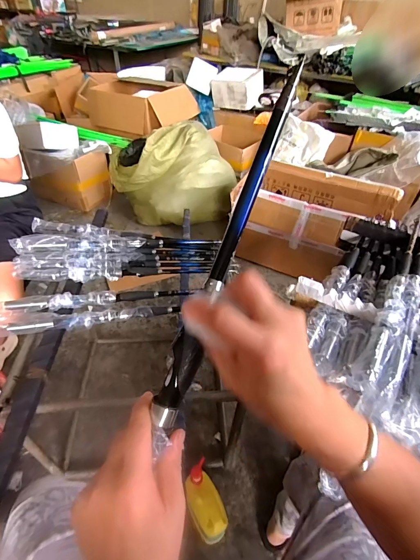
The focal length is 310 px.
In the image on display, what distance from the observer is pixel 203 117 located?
7.767 feet

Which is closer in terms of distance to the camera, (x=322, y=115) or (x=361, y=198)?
(x=361, y=198)

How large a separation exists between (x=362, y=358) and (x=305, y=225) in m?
0.98

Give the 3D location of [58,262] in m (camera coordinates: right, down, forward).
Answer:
(-0.445, -0.051, 0.917)

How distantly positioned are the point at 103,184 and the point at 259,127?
3.877 feet

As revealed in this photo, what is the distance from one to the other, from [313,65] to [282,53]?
231mm

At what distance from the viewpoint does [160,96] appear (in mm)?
2083

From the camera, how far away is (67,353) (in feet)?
4.30

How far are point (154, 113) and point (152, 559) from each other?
7.621 ft

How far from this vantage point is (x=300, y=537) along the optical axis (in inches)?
19.86

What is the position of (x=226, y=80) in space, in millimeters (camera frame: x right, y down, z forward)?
(115, -1420, 2210)

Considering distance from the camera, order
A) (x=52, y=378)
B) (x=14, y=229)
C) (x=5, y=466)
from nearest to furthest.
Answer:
(x=5, y=466) < (x=14, y=229) < (x=52, y=378)

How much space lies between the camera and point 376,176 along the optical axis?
1.74 m

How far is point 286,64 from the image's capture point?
214.1 centimetres

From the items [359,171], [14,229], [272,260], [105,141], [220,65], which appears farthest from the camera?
[220,65]

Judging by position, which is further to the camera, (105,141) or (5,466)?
(105,141)

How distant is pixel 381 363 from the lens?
550 mm

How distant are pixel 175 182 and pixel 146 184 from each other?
171 millimetres

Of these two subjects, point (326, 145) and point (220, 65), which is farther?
point (220, 65)

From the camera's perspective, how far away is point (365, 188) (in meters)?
1.65

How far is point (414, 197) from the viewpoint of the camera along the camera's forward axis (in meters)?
1.76

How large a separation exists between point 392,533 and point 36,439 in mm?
1174

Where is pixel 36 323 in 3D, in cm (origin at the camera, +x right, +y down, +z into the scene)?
(-42.0, 10.4, 75.3)
